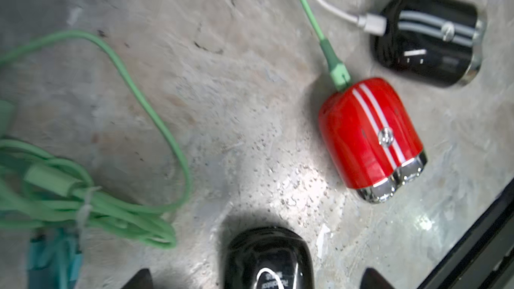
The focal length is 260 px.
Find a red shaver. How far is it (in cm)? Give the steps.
Position in the image: (366, 126)
Opposite edges: (346, 89), (396, 189)
Apparent size = √((396 - 346)² + (189 - 89)²) = 112 px
Physical size ≈ 6.5 cm
Distance = focal length × physical size / apparent size = 260 × 6.5 / 112 = 15.1 cm
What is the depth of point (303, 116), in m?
0.178
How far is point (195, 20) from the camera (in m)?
0.161
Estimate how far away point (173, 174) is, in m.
0.159
